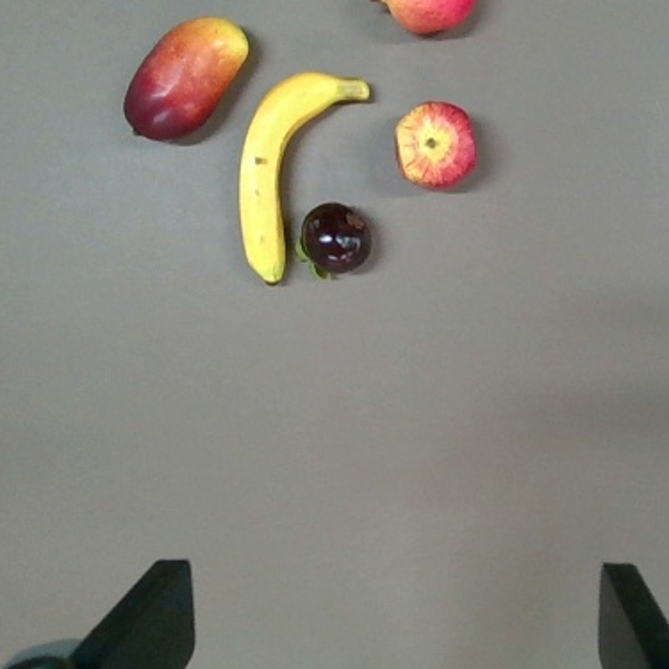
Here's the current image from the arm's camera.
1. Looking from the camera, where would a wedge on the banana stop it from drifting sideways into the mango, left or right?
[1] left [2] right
[1]
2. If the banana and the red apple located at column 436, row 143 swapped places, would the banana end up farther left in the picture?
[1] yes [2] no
[2]
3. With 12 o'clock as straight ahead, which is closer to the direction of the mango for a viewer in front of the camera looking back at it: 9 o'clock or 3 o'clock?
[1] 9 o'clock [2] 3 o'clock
[2]
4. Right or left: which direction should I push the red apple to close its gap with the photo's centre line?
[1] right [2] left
[2]
